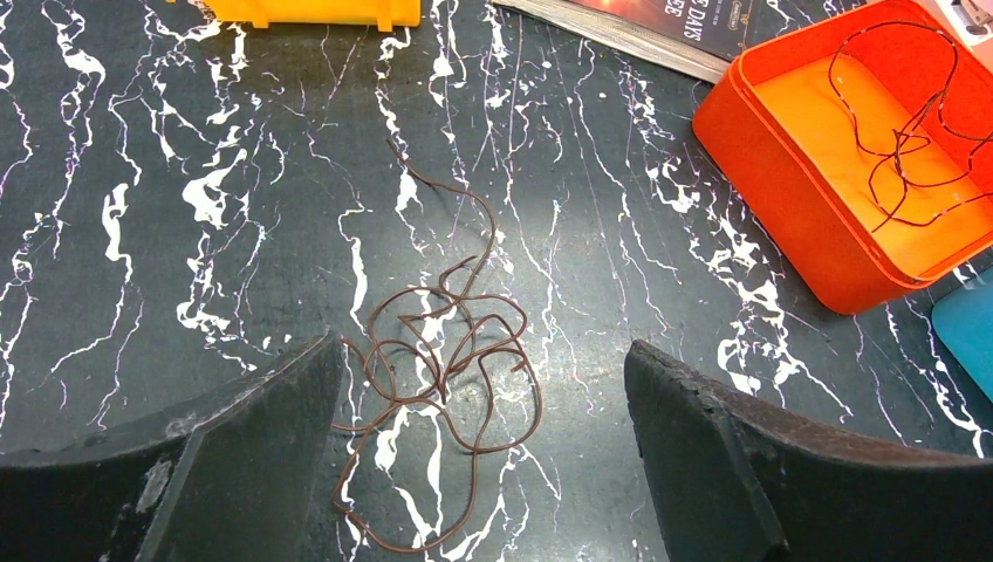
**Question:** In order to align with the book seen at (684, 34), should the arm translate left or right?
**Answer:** It's right for the book seen at (684, 34).

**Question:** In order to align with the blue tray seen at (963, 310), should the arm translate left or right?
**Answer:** It's right for the blue tray seen at (963, 310).

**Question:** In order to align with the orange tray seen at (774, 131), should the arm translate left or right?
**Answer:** It's right for the orange tray seen at (774, 131).

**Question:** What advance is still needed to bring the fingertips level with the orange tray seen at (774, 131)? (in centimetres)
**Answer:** Estimated 19.6 centimetres.

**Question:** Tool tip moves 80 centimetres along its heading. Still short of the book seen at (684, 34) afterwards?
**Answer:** No.

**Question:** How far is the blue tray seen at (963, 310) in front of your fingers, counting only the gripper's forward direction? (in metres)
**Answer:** Roughly 0.113 metres.

